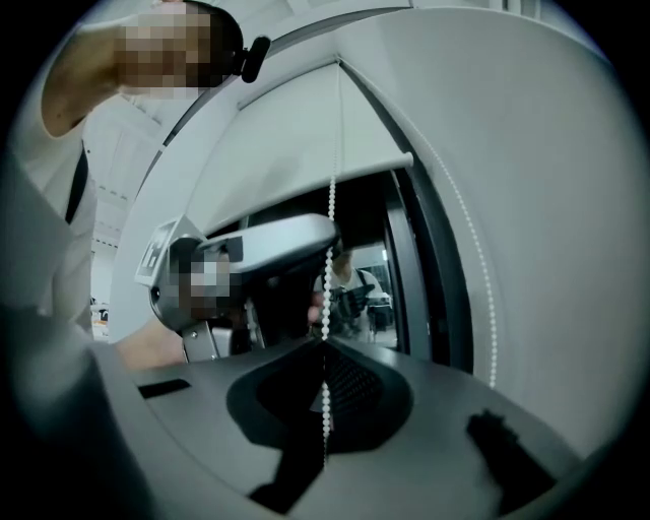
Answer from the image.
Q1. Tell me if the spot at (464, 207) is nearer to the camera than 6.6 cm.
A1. no

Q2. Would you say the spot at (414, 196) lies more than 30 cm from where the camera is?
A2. no

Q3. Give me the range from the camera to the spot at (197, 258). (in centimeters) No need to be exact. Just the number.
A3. 9

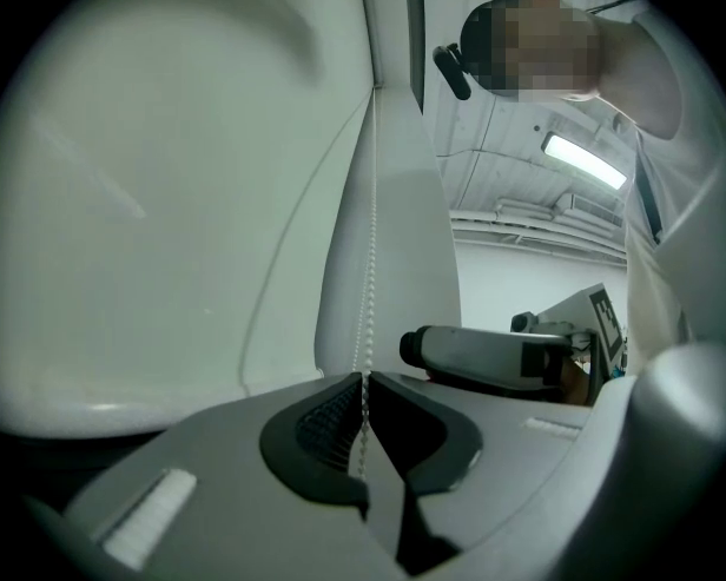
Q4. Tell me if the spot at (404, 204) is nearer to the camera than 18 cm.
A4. no

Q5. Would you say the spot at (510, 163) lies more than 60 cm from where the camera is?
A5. yes

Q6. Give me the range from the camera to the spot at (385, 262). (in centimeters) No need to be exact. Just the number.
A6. 29

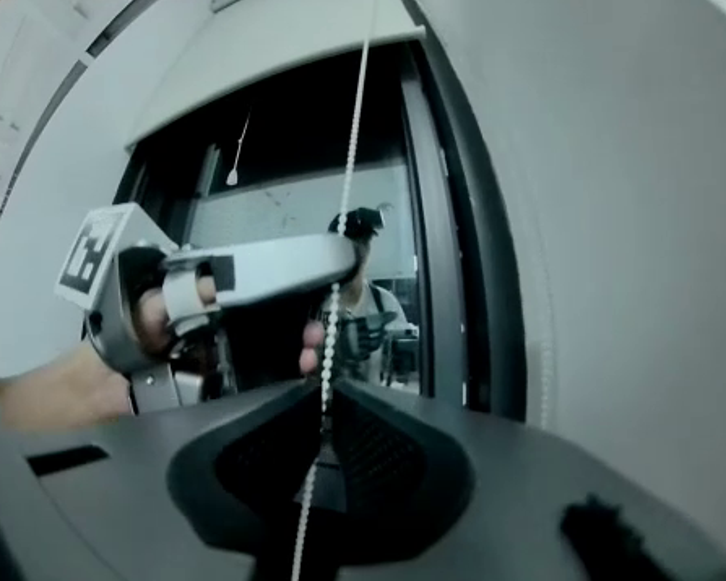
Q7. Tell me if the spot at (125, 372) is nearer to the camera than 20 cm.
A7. yes

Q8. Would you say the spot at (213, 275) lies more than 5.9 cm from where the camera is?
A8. yes

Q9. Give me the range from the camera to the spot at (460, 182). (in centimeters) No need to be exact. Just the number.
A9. 27

